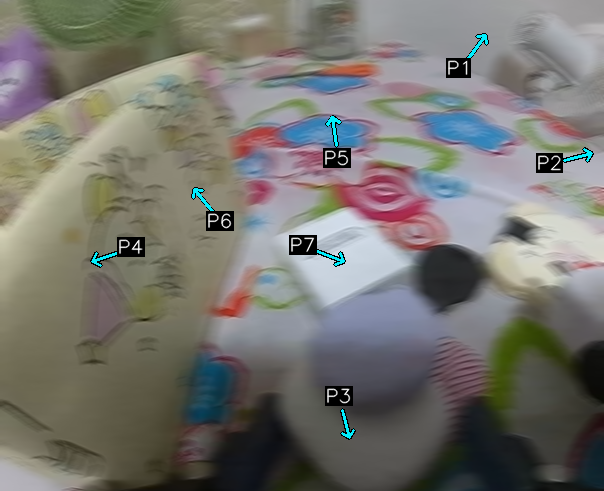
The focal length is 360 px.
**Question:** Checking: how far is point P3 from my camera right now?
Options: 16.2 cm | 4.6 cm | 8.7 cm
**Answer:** 8.7 cm

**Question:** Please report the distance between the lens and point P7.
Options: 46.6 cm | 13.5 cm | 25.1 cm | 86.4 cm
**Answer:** 13.5 cm

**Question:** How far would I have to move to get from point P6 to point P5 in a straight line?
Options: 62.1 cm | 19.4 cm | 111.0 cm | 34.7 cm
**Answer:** 19.4 cm

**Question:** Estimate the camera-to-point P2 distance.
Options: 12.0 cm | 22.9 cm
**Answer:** 22.9 cm

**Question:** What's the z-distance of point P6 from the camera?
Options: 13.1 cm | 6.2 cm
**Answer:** 13.1 cm

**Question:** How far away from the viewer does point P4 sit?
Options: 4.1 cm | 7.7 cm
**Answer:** 7.7 cm

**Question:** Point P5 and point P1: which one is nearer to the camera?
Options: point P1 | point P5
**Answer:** point P5

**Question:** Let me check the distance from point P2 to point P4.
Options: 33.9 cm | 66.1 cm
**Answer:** 33.9 cm

